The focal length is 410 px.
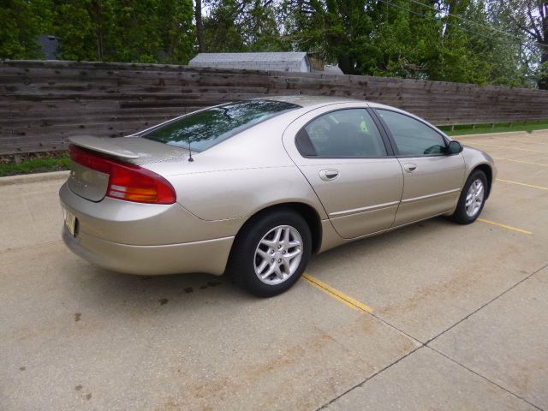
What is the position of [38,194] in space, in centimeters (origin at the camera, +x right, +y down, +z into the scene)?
(-319, -15, 551)

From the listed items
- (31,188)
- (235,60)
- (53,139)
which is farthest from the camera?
(235,60)

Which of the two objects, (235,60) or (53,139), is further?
(235,60)

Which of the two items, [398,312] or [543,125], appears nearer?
[398,312]

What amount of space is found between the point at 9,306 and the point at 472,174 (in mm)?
4723

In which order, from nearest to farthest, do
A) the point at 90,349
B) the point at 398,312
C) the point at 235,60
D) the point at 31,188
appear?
the point at 90,349 < the point at 398,312 < the point at 31,188 < the point at 235,60

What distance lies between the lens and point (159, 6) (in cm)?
1080

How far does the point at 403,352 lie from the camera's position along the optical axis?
100 inches

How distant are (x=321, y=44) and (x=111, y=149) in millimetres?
18353

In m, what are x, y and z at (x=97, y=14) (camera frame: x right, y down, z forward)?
(-4.24, -4.57, 9.75)

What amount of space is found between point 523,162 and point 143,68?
885cm

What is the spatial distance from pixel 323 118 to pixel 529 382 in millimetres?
2315

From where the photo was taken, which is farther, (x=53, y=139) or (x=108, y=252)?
(x=53, y=139)

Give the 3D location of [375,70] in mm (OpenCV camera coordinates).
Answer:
(4376, -5816, 17531)

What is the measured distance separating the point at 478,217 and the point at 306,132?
3186 millimetres

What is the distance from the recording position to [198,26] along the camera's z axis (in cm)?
2286

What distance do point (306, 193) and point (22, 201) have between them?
13.4ft

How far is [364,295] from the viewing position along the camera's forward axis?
10.5 feet

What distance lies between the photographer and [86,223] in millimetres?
2666

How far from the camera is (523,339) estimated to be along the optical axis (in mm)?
2730

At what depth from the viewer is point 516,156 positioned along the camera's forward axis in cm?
1078

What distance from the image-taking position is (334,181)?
10.7 feet

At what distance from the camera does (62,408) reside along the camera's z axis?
6.62ft
